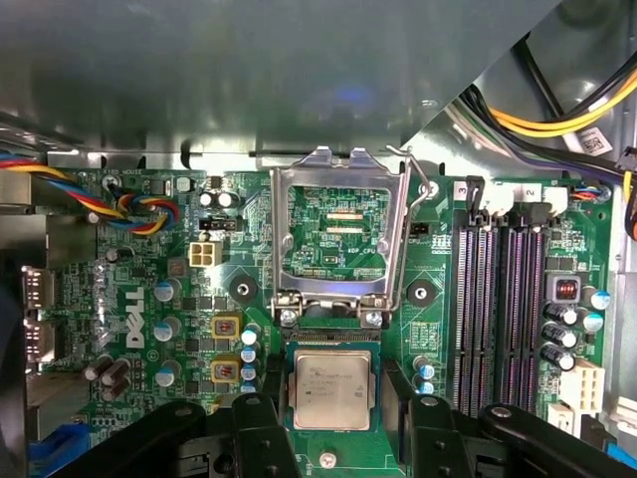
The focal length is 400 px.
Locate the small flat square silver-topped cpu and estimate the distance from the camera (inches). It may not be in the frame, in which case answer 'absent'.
column 330, row 389, 6.1 inches
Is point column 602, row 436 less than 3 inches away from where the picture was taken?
No
